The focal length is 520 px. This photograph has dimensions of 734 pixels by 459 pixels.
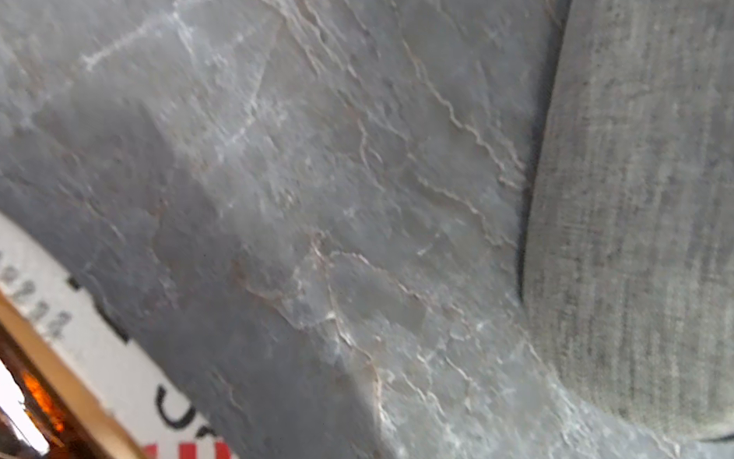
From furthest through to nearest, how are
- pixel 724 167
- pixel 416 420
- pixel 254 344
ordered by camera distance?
pixel 416 420 → pixel 254 344 → pixel 724 167

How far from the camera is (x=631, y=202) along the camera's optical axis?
0.386ft

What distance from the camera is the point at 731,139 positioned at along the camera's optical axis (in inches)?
4.14

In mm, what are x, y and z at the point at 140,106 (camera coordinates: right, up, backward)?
(-49, 25, -108)

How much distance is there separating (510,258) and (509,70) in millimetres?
46

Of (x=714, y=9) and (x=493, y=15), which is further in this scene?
(x=493, y=15)

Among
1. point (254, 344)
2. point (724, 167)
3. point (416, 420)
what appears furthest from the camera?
point (416, 420)

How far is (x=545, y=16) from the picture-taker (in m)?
0.143

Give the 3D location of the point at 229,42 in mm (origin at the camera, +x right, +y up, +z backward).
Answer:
(-31, 39, -113)

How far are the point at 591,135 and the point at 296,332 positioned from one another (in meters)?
0.079

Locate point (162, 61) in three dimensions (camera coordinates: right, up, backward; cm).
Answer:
(-4.4, 3.4, -10.8)

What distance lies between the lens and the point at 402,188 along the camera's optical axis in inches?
5.33

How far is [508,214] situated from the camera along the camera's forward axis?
14.9cm

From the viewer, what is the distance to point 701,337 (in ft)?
0.353

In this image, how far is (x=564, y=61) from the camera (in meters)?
0.136

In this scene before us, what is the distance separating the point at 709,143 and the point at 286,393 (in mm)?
101

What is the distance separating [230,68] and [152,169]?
0.089 ft

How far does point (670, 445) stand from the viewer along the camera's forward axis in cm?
18.8

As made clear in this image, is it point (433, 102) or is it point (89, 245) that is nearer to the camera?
point (89, 245)

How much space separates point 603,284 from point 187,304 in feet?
0.302

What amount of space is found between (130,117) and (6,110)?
24 millimetres

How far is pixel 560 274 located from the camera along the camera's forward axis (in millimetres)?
132
